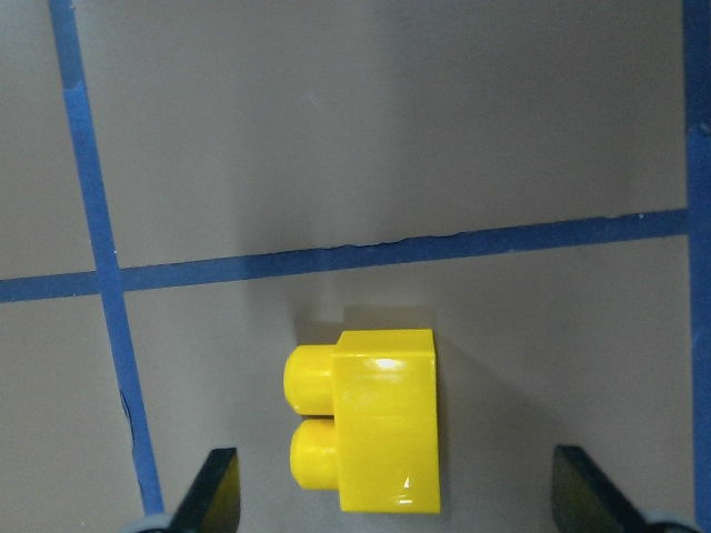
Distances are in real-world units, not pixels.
How far off is the spot at (300, 344) from the spot at (8, 164)? No need to be exact. Write numbers in words.

fourteen centimetres

Which one is farther, camera-wise: the spot at (583, 190) or the spot at (582, 498)?

the spot at (583, 190)

Can you tell how far the spot at (8, 164) is from the camera? No need to be exact. Write numbers in words.

twenty centimetres

Give the depth of the spot at (300, 344) relative to the camera. No need to be exact. Write numbers in words.

twenty centimetres

Now find how far the spot at (631, 449) is from the spot at (582, 498). No need to be exact. Write numbers in words.

nine centimetres

Does the gap between the lens and the spot at (48, 476) exceed 10 centimetres? Return a boolean.

true

